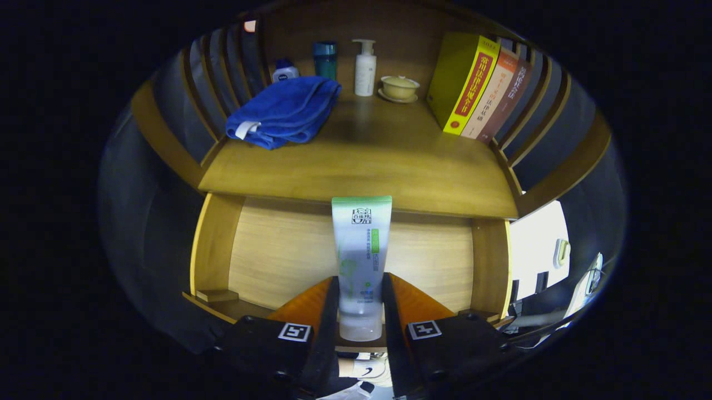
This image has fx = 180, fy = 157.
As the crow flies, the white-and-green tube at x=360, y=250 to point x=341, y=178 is 13.3 cm.
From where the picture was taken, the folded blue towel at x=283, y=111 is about 21.3 cm away.
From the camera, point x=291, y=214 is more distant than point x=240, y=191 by 10.4 cm.
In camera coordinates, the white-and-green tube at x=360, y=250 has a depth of 12.2 cm.
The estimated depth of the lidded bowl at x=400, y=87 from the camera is 28.8 cm.
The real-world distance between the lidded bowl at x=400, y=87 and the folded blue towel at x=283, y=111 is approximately 23.9 cm.
